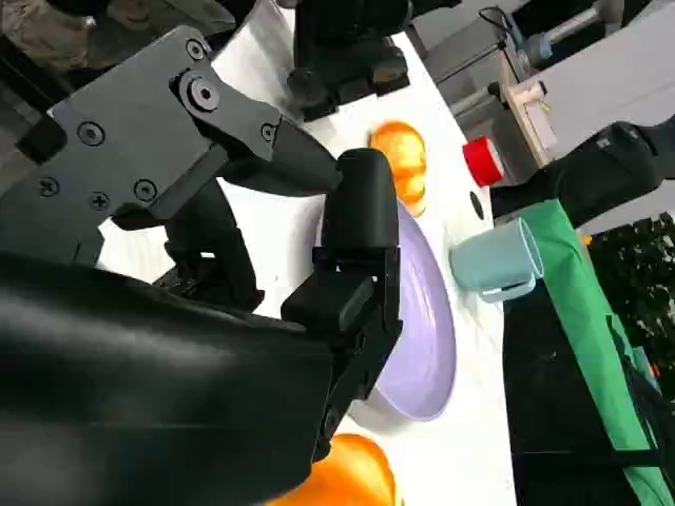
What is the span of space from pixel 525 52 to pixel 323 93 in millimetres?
2121

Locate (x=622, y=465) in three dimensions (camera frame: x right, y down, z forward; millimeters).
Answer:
(468, 344, 673)

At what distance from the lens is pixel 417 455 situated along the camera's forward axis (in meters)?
0.325

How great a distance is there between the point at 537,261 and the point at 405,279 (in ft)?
0.744

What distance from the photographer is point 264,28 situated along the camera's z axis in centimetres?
32.8

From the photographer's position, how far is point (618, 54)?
165.8 cm

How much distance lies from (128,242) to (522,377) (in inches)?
34.20

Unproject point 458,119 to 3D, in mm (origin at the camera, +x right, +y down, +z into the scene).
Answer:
(550, -630, 1887)

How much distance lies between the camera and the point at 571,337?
2.806ft

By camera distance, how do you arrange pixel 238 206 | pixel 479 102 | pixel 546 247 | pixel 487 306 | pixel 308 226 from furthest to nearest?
pixel 479 102, pixel 546 247, pixel 487 306, pixel 308 226, pixel 238 206

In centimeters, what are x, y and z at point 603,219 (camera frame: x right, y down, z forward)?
(137.0, -19.2, 211.3)

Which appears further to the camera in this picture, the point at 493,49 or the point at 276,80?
the point at 493,49

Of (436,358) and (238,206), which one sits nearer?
(238,206)

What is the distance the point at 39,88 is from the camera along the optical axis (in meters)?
0.742

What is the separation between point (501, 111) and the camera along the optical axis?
1807 millimetres

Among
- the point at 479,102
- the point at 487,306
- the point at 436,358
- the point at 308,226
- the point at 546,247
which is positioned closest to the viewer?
the point at 308,226

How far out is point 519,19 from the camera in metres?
2.109

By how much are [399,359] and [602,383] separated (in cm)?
64.1

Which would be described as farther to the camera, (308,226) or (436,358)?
(436,358)

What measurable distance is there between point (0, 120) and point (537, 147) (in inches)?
68.82

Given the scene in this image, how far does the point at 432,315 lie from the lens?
0.405 meters

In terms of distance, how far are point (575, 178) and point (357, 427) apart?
4.280 feet

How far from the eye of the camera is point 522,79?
75.12 inches
